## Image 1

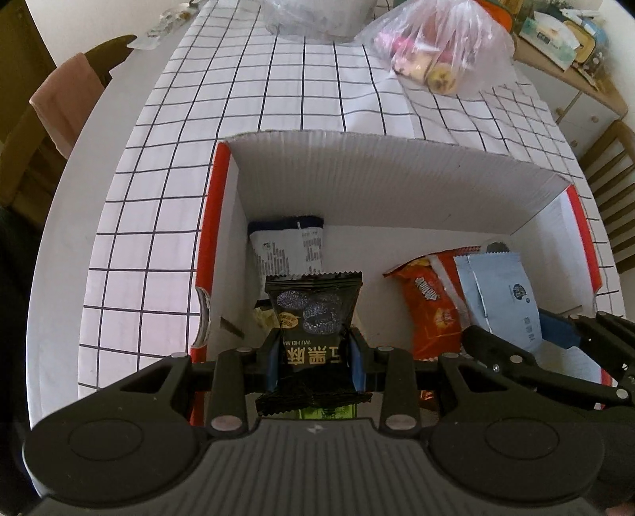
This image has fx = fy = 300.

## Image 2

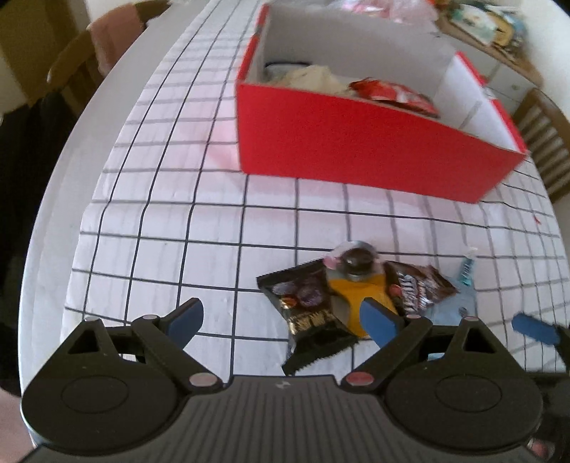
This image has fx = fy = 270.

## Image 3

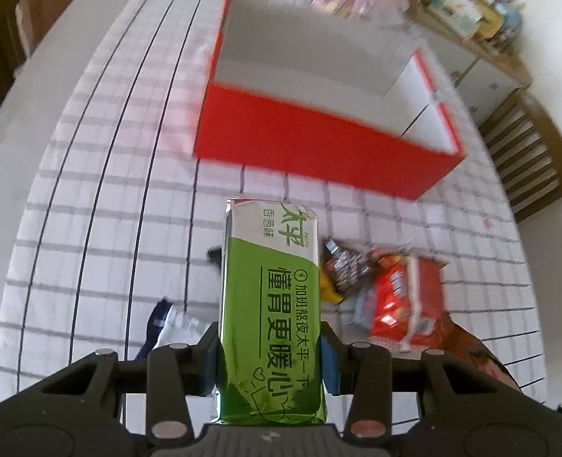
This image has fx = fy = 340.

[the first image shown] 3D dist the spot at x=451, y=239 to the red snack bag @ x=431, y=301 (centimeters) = 9.8
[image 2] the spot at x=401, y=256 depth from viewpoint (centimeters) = 22.6
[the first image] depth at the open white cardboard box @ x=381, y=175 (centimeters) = 19.5
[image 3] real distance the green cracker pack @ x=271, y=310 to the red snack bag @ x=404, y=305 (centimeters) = 19.4
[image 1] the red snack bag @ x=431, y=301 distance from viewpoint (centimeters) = 18.9
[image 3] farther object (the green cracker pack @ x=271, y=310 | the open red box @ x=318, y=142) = open red box
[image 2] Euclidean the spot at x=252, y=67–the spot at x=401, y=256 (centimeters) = 20.9
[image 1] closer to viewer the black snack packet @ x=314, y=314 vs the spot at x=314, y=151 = black snack packet @ x=314, y=314
